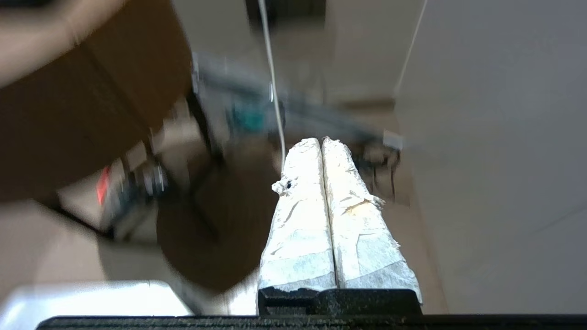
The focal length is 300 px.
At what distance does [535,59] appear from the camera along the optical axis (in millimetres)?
337

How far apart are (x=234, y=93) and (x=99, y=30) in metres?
0.529

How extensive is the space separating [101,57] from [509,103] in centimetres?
48.7

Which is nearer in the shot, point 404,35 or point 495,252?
point 495,252

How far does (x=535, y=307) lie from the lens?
0.369 metres

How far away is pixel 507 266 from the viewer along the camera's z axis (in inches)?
16.42

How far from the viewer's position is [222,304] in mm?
702

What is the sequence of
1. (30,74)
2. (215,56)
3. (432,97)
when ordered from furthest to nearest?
(215,56)
(432,97)
(30,74)

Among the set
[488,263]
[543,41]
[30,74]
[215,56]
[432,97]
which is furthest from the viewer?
[215,56]

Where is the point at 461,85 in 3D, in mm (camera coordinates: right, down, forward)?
(290, -143, 513)

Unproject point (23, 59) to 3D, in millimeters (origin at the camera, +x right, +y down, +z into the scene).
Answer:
(-223, -88, 237)

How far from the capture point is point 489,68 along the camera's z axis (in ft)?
1.399

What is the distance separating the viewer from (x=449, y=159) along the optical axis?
577mm

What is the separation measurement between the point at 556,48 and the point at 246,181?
740 millimetres

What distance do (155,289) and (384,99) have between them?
0.781 metres

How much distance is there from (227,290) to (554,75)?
0.725 metres

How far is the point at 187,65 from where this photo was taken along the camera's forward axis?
0.404m

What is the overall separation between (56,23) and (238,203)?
63.3cm

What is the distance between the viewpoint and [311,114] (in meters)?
0.847

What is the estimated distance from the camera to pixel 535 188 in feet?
1.159

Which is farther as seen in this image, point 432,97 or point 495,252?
point 432,97

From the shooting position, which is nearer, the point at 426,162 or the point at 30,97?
the point at 30,97

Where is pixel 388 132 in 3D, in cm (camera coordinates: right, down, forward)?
(28.3, -10.4, 90.1)
